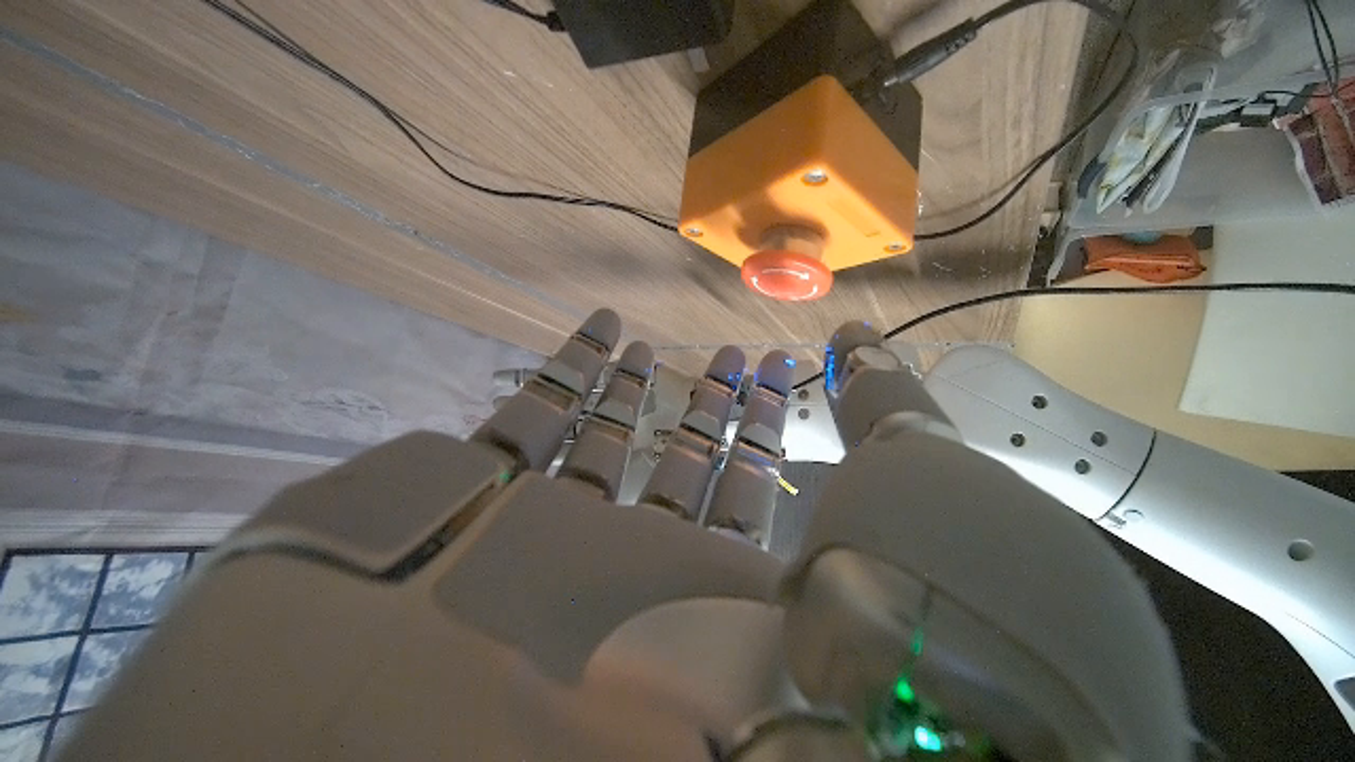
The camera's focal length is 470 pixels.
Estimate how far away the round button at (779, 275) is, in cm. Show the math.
True span ≈ 3.6 cm
Opposite edges: (744, 275), (830, 275)
Apparent span = 830 - 744 = 86 px
Distance from the camera = focal length * true span / apparent span = 470 * 3.6 / 86 = 19.7 cm
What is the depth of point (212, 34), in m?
0.229
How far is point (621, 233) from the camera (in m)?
0.372
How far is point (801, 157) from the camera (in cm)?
16.7
